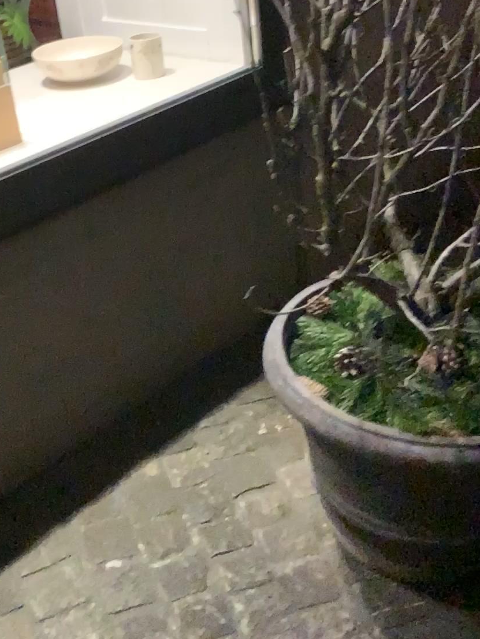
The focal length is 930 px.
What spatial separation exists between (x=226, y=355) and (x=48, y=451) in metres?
0.56

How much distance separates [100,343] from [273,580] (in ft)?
2.03

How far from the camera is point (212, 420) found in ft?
7.00

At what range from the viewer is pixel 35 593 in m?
1.72

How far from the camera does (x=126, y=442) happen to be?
2.08 meters

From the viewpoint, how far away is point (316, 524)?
1.86 metres

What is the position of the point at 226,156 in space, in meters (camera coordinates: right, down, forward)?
(-0.03, -0.38, 2.17)

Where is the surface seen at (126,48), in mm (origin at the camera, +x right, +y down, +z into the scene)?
(-297, -709, 2364)

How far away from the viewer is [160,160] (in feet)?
6.55

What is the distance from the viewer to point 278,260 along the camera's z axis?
8.01 ft

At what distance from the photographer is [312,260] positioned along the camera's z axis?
237 cm

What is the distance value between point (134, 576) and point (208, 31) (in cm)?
136

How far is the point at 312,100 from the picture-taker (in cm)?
162

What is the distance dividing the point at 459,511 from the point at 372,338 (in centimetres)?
32

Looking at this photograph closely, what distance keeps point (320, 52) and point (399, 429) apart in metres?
0.68

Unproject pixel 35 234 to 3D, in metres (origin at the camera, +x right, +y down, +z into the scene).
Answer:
(-0.40, -0.17, 1.79)

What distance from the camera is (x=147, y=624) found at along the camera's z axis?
167 cm
